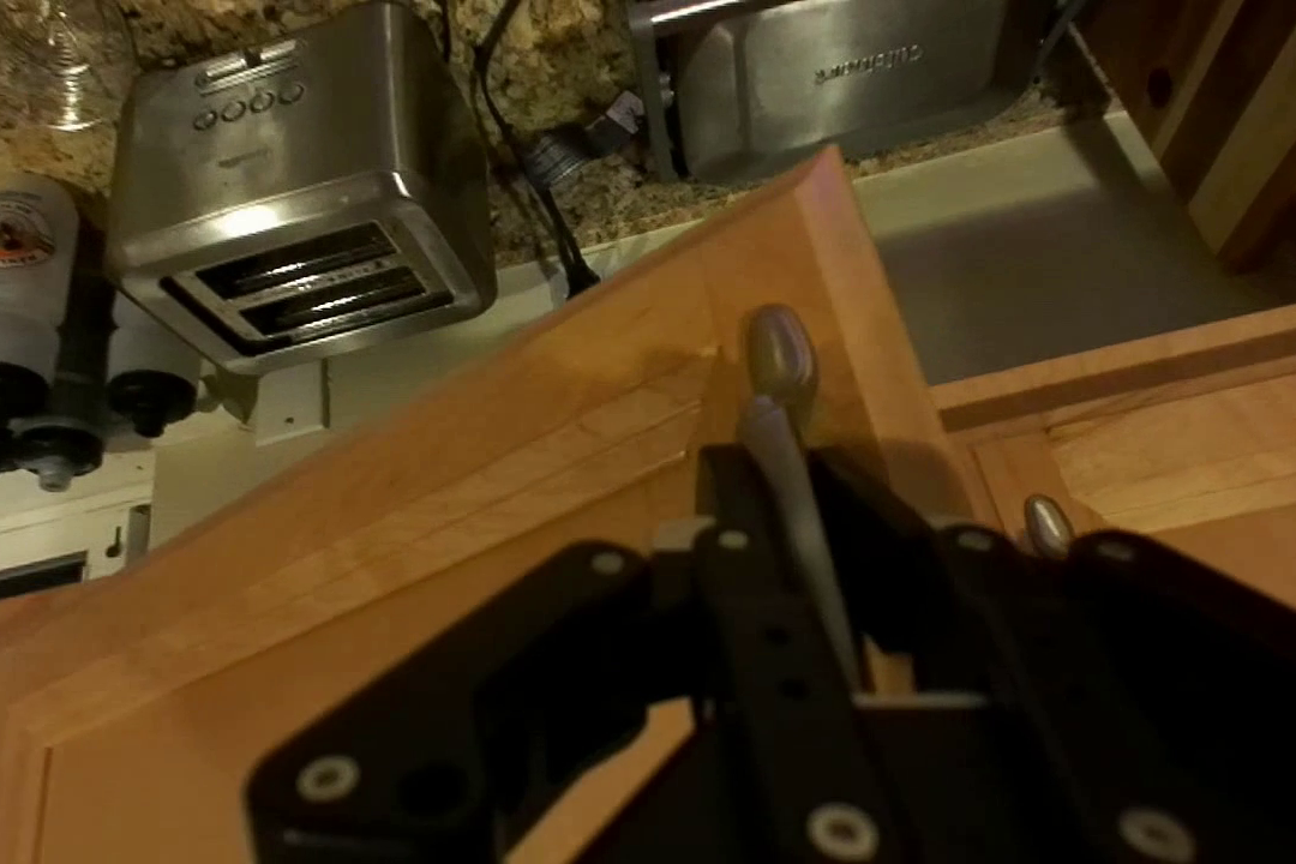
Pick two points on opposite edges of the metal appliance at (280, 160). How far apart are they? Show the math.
Actual size ≈ 24.1 cm
Edges: (244, 49), (342, 350)
Size in the image = √((342 − 244)² + (350 − 49)²) = 317 px
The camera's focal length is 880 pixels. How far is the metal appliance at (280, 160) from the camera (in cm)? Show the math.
Depth = focal length × actual size ÷ size in the image = 880 × 24.1 ÷ 317 = 66.9 cm
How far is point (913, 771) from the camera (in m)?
0.09
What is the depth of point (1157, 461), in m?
0.34
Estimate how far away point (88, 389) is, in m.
0.78
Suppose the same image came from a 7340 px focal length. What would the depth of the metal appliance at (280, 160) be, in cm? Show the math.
Depth = focal length × actual size ÷ size in the image = 7340 × 24.1 ÷ 317 = 558.0 cm
